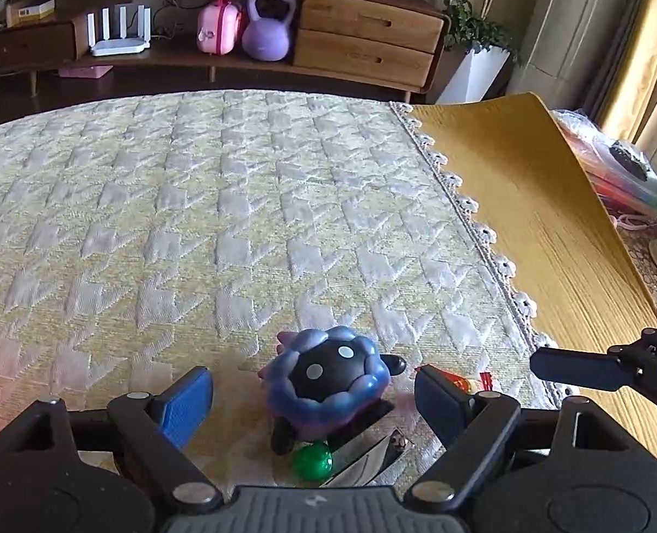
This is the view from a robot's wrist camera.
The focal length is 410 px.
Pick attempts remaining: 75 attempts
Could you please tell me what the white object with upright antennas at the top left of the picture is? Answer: A white Wi-Fi router.
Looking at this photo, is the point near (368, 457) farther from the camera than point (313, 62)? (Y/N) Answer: N.
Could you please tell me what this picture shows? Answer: A black gripper with blue pads is positioned around a small blue and purple sheep-like toy on a table covered with a patterned cloth.
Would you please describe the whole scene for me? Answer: A black gripper reaches over a table with a pale patterned cloth edged in lace, where a small sheep-like toy sits near a shiny green ball and a few other small items. Behind the table is a wooden cabinet holding a white router, a pink case and a purple kettlebell. A plant in a white pot and a golden curtain are on the right.
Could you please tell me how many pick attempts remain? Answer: There are 75 pick attempts remaining.
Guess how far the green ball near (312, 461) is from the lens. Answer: Around 15.5 cm.
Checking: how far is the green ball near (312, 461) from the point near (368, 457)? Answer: Around 2.6 cm.
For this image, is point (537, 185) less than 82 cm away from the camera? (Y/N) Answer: Y.
